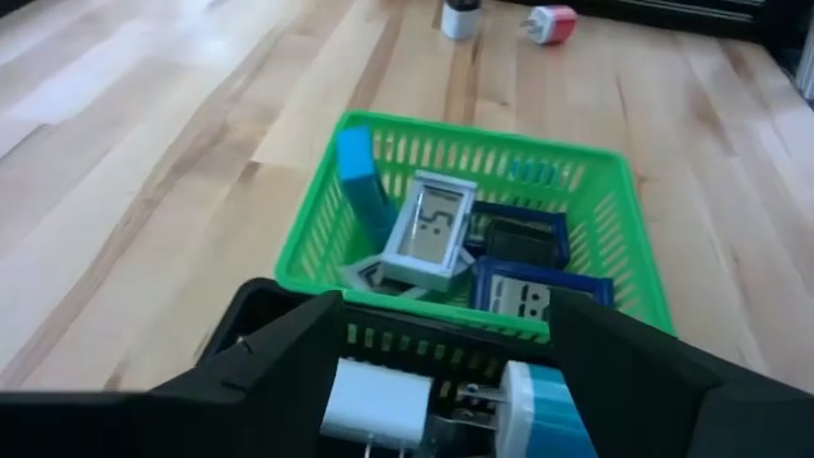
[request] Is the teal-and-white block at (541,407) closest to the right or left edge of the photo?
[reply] Right
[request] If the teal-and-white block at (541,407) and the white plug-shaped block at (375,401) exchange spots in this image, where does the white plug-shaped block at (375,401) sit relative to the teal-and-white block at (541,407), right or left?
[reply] Right
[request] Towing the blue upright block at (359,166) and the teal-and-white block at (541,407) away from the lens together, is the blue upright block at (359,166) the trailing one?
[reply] No
